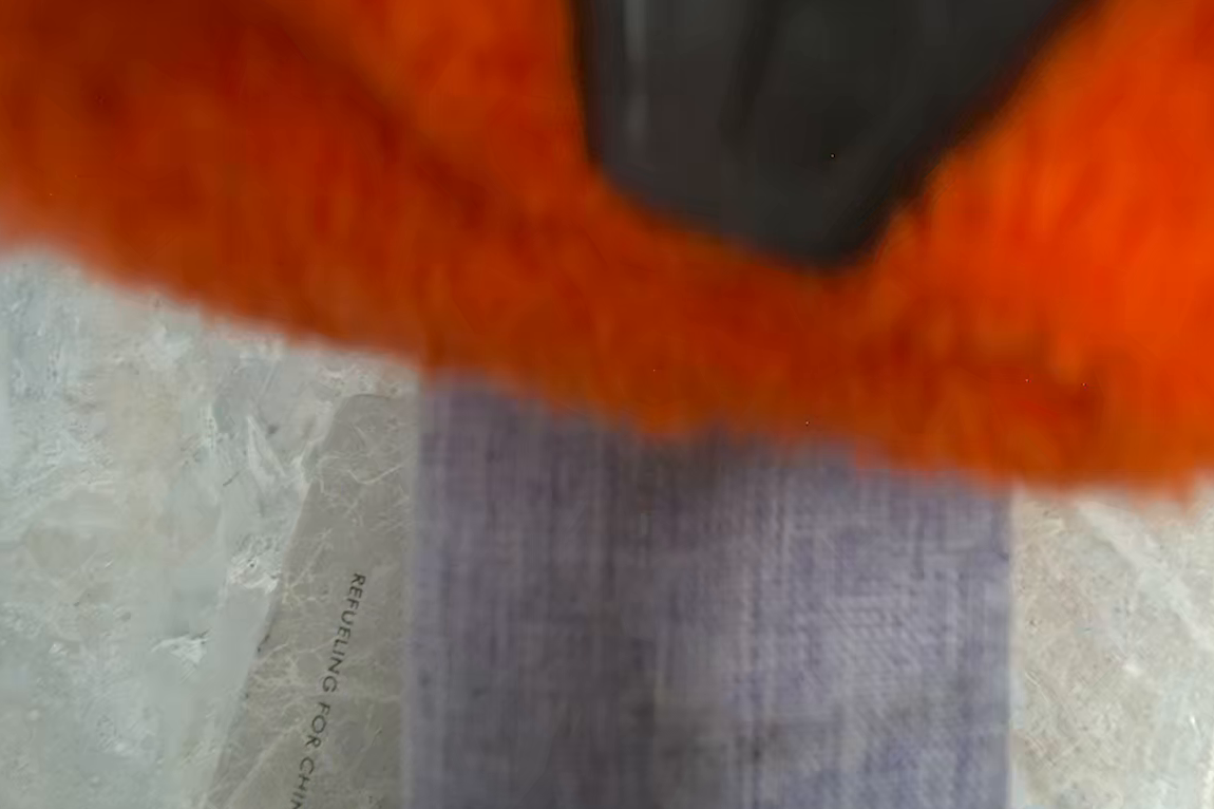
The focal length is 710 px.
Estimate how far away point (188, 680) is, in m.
0.261
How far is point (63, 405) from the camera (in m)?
0.316
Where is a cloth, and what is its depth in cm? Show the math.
Pixel: (710, 670)
Opposite edges: (408, 704), (1006, 709)
Apparent span = √((1006 − 408)² + (709 − 704)²) = 598 px
Physical span ≈ 5.5 cm
Depth = focal length × physical span / apparent span = 710 × 5.5 / 598 = 6.5 cm
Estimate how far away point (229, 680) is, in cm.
25.6
